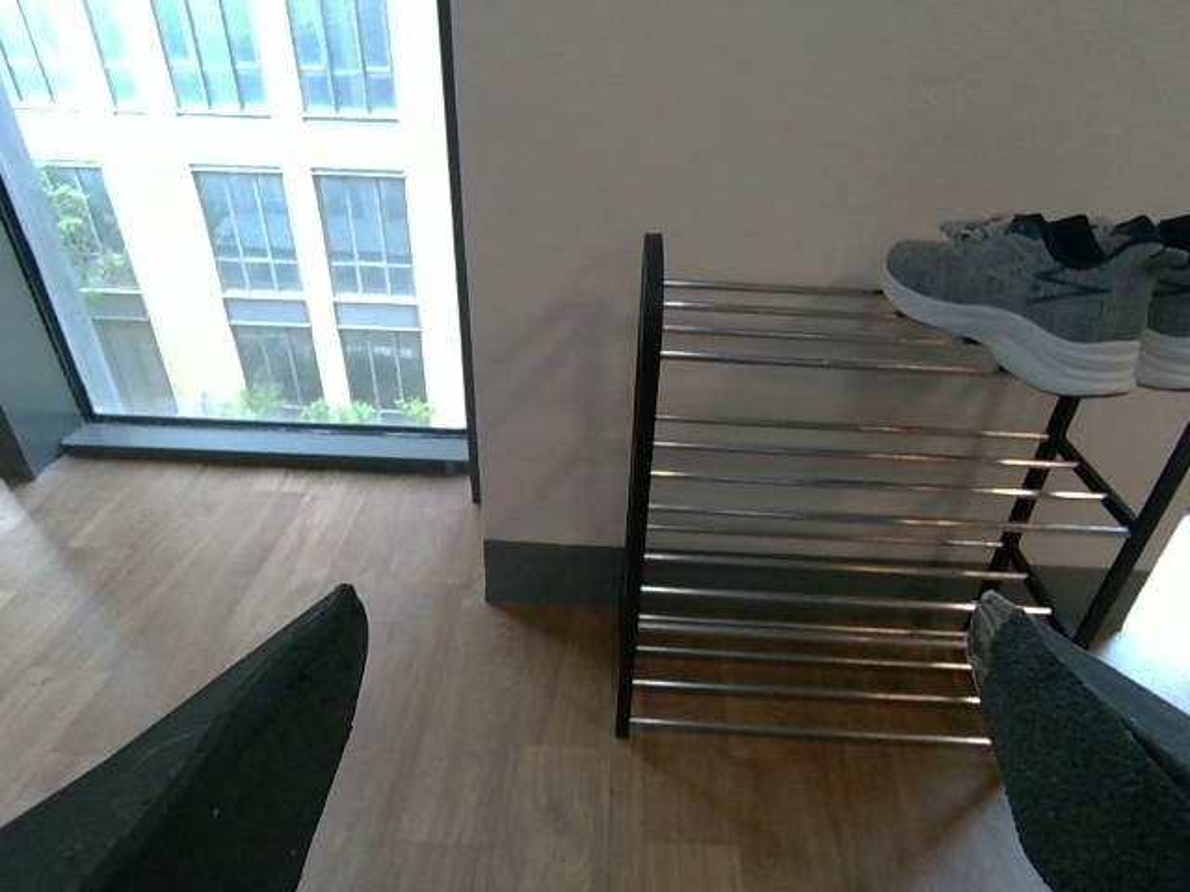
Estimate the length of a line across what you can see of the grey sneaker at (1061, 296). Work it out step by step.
True size ≈ 17.3 cm
Edges: (922, 242), (1143, 328)
Size in the image = sqrt((1143 - 922)^2 + (328 - 242)^2) = 237 px
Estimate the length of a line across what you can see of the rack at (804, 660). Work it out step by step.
True size ≈ 46.3 cm
Edges: (632, 484), (1159, 518)
Size in the image = sqrt((1159 - 632)^2 + (518 - 484)^2) = 528 px
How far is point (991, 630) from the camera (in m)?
0.09
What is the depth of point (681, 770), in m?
0.79
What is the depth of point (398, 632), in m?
0.97
